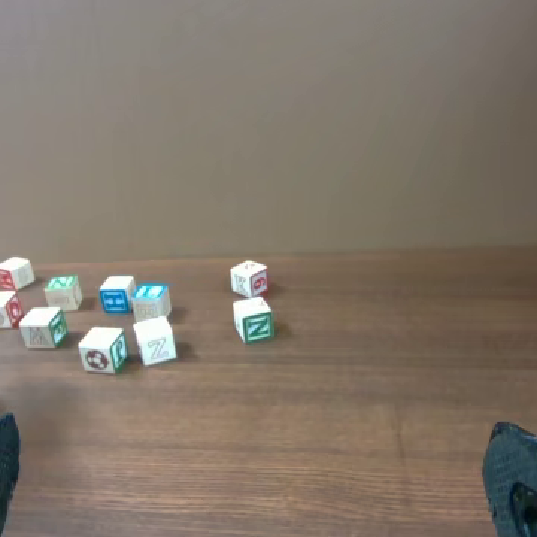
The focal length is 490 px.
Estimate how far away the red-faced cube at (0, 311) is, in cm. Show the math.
Real size ≈ 3.9 cm
Opposite edges: (0, 291), (0, 328)
Size in pixels = 328 - 291 = 37 px
Depth = focal length · real size / size in pixels = 490 · 3.9 / 37 = 51.6 cm
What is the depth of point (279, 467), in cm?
32.0
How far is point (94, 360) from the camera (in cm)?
42.2
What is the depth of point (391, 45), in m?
0.520
